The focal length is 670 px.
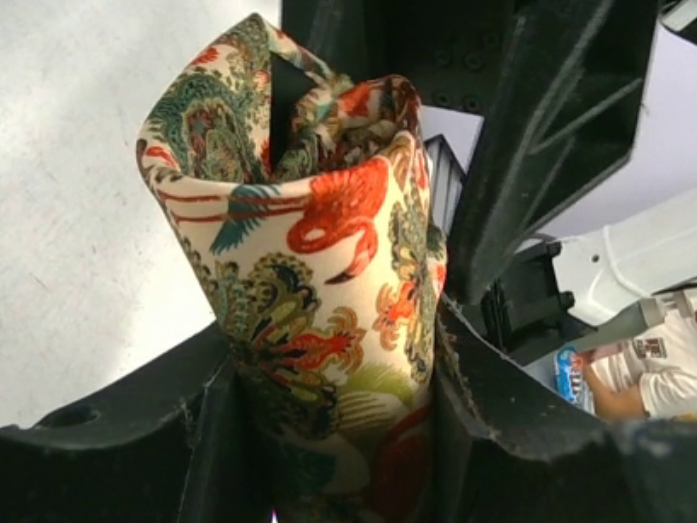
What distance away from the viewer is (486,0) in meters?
0.17

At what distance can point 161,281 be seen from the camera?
1.187 ft

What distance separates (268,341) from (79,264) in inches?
10.10

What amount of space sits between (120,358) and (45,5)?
0.615 feet

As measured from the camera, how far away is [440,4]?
0.18 m

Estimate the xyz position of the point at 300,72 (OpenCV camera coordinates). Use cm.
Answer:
(-0.8, -3.1, 10.7)

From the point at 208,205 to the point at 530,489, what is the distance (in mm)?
48

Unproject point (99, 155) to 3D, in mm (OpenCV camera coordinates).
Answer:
(-129, -55, 349)

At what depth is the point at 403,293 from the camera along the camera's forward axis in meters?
0.09

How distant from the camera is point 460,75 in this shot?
0.631 feet

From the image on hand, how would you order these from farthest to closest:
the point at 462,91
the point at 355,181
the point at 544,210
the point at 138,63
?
the point at 138,63, the point at 462,91, the point at 544,210, the point at 355,181

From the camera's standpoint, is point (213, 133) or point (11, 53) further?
point (11, 53)

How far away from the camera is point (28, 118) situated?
1.040 feet

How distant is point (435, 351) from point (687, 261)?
0.43 metres

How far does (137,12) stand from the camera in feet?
1.34

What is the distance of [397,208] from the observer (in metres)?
0.09

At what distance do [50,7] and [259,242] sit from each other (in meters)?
0.33

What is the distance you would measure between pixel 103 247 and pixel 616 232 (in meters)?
0.38

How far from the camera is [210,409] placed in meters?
0.09

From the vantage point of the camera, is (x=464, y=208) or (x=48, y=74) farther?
(x=48, y=74)

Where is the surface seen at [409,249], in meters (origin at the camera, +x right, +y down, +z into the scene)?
(0.009, -0.002, 0.093)

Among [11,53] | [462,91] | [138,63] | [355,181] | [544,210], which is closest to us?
[355,181]

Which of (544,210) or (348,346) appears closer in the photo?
(348,346)
